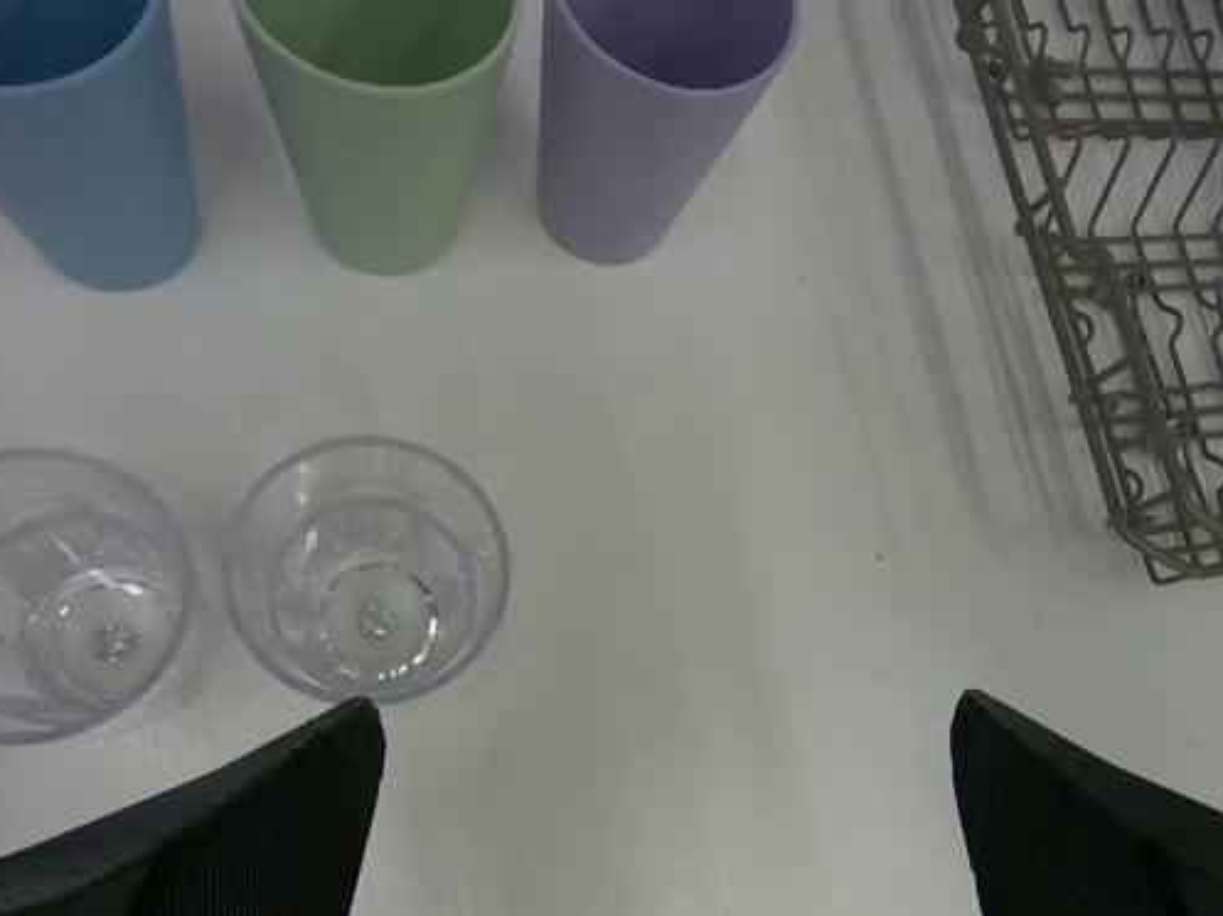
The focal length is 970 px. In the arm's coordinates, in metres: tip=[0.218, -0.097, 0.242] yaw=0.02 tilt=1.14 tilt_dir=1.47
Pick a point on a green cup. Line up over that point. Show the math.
Green cup: at (422, 99)
Where the gripper would land: (510, 787)
Gap right in the image ≈ -0.046 m
Gap up in the image ≈ 0.195 m
Image right, in the arm's axes = (cos(yaw), sin(yaw)) = (cos(0.02), sin(0.02)) = (1.000, 0.020)
Image up, in the arm's axes = (-sin(yaw), cos(yaw)) = (-0.020, 1.000)
Move = gap right × image right + gap up × image up = -0.046 × (1.000, 0.020) + 0.195 × (-0.020, 1.000) = (-0.050, 0.194) m
New position = tip + move = (0.218, -0.097) + (-0.050, 0.194) = (0.168, 0.097) m
Distance to move = √((-0.050)² + 0.194²) = 0.200 m
Lined up to begin with (within 0.02 m)? 0.200 ≥ 0.02, so no
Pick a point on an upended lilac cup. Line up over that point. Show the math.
Upended lilac cup: at (650, 87)
Where the gripper would land: (510, 787)
Gap right in the image ≈ 0.024 m
Gap up in the image ≈ 0.213 m
Image right, in the arm's axes = (cos(yaw), sin(yaw)) = (cos(0.02), sin(0.02)) = (1.000, 0.020)
Image up, in the arm's axes = (-sin(yaw), cos(yaw)) = (-0.020, 1.000)
Move = gap right × image right + gap up × image up = 0.024 × (1.000, 0.020) + 0.213 × (-0.020, 1.000) = (0.020, 0.213) m
New position = tip + move = (0.218, -0.097) + (0.020, 0.213) = (0.238, 0.116) m
Distance to move = √(0.020² + 0.213²) = 0.214 m
Lined up to begin with (within 0.02 m)? 0.214 ≥ 0.02, so no
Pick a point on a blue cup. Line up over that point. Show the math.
Blue cup: at (50, 97)
Where the gripper would land: (510, 787)
Gap right in the image ≈ -0.143 m
Gap up in the image ≈ 0.175 m
Image right, in the arm's axes = (cos(yaw), sin(yaw)) = (cos(0.02), sin(0.02)) = (1.000, 0.020)
Image up, in the arm's axes = (-sin(yaw), cos(yaw)) = (-0.020, 1.000)
Move = gap right × image right + gap up × image up = -0.143 × (1.000, 0.020) + 0.175 × (-0.020, 1.000) = (-0.146, 0.172) m
New position = tip + move = (0.218, -0.097) + (-0.146, 0.172) = (0.072, 0.075) m
Distance to move = √((-0.146)² + 0.172²) = 0.226 m
Lined up to begin with (within 0.02 m)? 0.226 ≥ 0.02, so no
